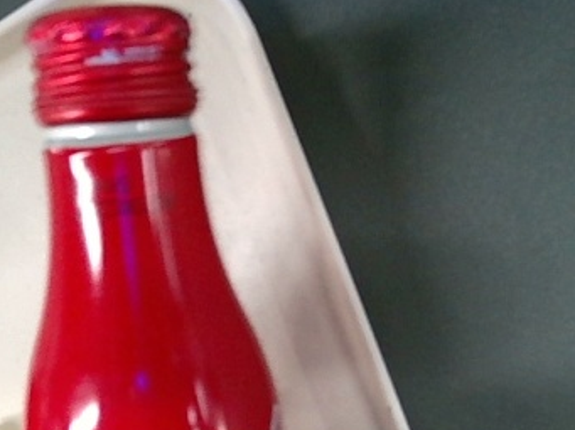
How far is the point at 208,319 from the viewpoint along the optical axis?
0.106 metres

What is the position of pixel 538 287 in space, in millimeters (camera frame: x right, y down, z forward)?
(58, 17, 159)

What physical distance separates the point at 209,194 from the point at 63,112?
0.248ft

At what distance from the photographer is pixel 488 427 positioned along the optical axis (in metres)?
0.165

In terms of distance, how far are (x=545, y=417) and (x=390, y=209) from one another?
0.208 ft

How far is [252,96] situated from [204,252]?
0.071 meters

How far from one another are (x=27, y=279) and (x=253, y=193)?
0.076m

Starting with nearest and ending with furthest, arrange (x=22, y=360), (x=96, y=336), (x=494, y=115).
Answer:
(x=96, y=336)
(x=494, y=115)
(x=22, y=360)

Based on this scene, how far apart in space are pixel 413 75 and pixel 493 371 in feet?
0.243

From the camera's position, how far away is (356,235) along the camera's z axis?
0.168 metres

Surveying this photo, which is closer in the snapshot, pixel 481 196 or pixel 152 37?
pixel 152 37

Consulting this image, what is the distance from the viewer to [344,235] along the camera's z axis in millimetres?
169

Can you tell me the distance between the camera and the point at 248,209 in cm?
17.1

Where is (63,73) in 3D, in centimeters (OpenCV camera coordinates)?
(-3.5, -2.2, 10.0)

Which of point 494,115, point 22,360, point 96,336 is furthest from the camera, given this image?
point 22,360

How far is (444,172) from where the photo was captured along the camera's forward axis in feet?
0.531

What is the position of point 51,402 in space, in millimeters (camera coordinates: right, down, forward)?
(-40, 31, 103)

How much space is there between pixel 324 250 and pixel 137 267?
0.243 feet

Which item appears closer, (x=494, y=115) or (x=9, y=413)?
(x=494, y=115)

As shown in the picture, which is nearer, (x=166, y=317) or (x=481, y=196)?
(x=166, y=317)

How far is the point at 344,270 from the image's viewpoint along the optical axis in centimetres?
16.8

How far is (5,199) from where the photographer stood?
188 millimetres

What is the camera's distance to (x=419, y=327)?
0.167m
